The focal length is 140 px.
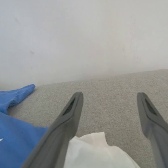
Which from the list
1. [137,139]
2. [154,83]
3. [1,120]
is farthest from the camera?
[154,83]

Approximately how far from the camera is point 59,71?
0.458 metres

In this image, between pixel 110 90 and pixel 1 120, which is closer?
pixel 1 120

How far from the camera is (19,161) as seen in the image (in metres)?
0.171

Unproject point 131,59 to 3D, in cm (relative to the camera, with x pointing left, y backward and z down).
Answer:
(-14.7, -42.7, -7.7)

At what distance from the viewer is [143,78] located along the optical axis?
31.1 centimetres

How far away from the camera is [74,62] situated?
1.439ft

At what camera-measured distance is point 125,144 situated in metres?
0.177

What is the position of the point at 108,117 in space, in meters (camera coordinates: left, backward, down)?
(-0.038, -0.221, 0.053)

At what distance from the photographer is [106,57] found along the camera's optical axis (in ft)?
1.400

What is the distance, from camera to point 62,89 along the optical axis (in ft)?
1.062

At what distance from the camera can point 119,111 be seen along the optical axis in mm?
227

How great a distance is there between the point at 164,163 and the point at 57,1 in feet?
1.261

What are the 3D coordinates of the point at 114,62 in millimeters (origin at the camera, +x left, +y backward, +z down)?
(-95, -435, -66)

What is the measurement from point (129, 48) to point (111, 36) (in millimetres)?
70

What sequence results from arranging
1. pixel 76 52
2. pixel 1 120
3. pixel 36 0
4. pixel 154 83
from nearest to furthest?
pixel 1 120
pixel 154 83
pixel 36 0
pixel 76 52

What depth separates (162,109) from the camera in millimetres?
217

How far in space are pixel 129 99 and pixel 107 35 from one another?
0.214 metres

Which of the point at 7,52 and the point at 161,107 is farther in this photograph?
the point at 7,52

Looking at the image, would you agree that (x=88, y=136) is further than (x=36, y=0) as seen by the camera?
No

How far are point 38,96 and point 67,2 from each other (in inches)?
9.16

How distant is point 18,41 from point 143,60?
360 millimetres

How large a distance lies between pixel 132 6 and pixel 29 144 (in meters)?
0.366
